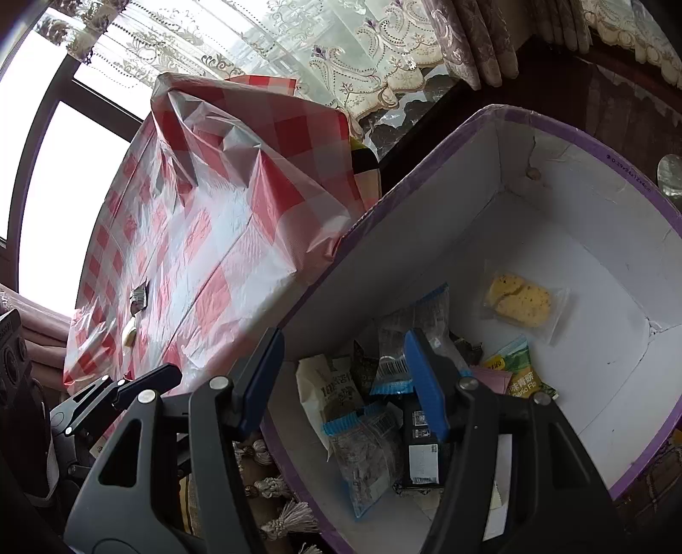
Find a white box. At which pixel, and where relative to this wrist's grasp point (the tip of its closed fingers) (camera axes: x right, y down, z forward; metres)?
[554, 238], offset (0.202, -0.062, 0.066)

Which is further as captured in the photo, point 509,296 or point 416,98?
point 416,98

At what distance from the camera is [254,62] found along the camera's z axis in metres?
0.524

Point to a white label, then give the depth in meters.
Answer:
[420,451], 0.172 meters

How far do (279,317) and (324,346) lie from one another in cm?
10.1

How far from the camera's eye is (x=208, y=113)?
8.13 inches

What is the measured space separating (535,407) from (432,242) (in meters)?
0.192

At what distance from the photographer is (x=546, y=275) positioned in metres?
0.192

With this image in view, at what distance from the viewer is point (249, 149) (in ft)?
0.630

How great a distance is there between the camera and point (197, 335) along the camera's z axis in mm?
213

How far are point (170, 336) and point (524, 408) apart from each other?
330mm

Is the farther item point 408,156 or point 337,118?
point 408,156

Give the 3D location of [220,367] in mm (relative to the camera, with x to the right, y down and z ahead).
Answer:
(-102, 83, 184)

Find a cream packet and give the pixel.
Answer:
[324, 388]

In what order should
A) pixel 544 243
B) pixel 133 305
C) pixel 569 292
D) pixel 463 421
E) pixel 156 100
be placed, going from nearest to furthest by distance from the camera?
pixel 463 421
pixel 569 292
pixel 544 243
pixel 156 100
pixel 133 305

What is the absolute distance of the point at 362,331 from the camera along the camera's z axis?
274mm

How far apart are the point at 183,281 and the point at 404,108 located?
40.27 inches

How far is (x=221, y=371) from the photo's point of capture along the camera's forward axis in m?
0.185

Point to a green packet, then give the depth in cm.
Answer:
(520, 370), 17.0 cm

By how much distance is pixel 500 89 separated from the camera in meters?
0.739

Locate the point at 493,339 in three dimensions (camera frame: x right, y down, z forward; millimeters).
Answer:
(133, 67, 204)
